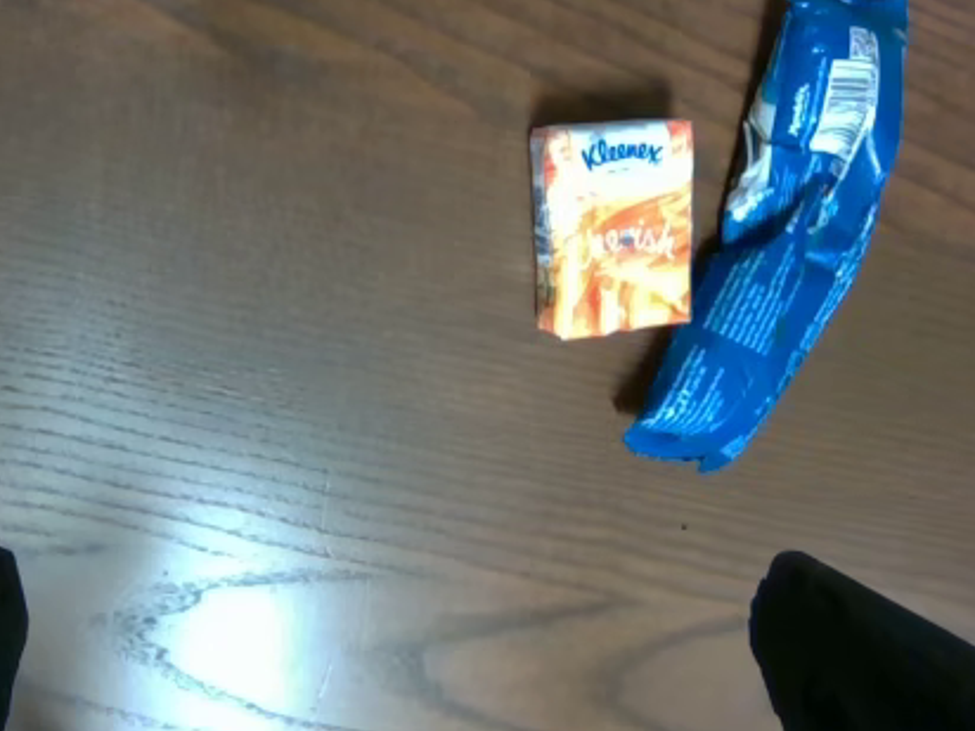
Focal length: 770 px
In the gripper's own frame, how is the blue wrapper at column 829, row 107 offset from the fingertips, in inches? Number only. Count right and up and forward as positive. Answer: [6.3, 0.8, 8.2]
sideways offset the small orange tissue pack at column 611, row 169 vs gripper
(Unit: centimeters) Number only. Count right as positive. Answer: 7.8
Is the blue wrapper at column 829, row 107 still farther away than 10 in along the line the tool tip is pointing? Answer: no
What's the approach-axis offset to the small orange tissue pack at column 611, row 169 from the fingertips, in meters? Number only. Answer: 0.187
